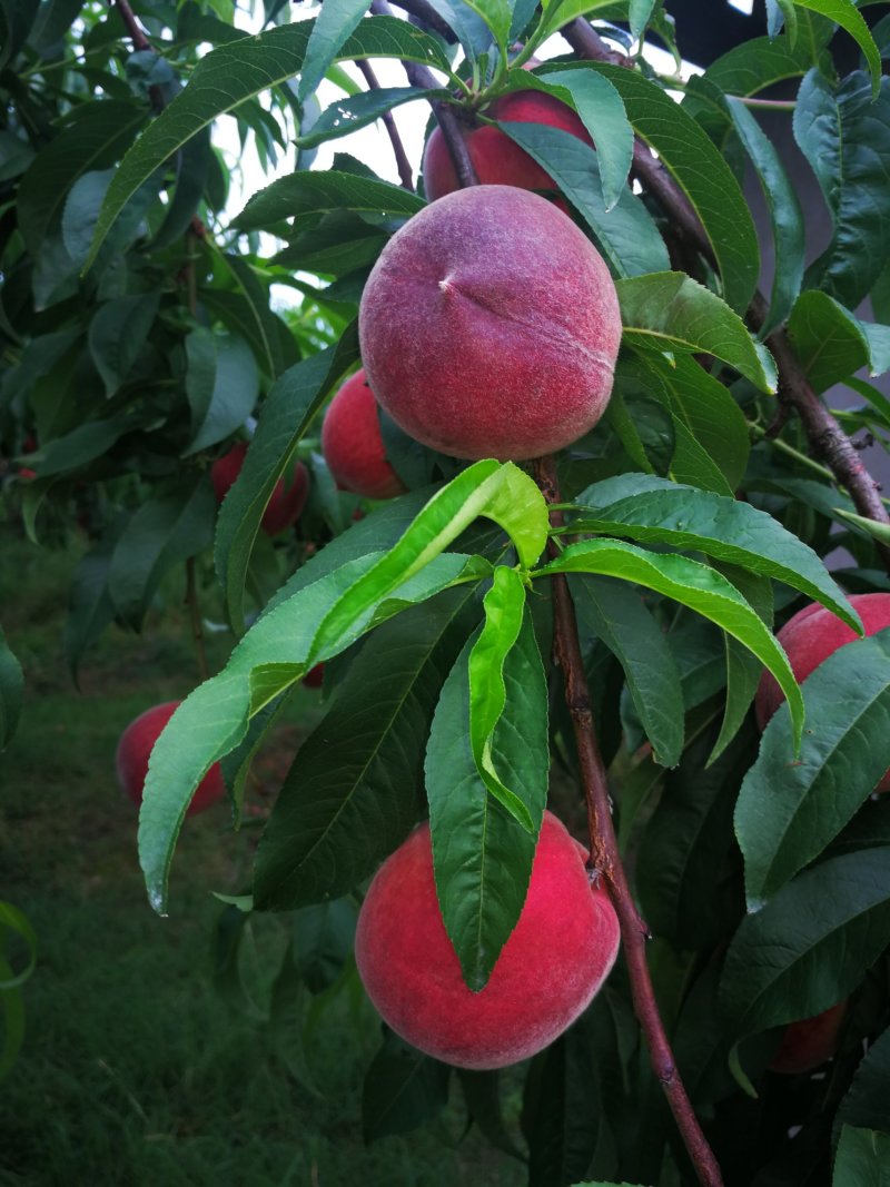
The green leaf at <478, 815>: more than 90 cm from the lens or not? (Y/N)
N.
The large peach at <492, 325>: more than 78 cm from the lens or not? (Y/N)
N.
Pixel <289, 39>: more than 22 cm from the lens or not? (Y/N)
Y.
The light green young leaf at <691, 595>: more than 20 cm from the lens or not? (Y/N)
Y.
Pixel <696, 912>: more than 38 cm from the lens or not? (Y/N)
Y.
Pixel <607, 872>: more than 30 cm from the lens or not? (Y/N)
Y.
